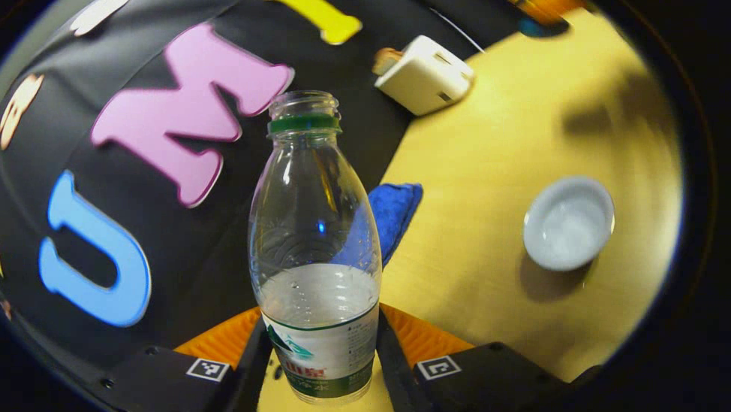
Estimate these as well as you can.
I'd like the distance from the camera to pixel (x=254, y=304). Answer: approximately 0.447 m
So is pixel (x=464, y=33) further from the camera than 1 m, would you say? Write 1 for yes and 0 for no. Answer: 0
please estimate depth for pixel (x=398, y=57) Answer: approximately 0.468 m
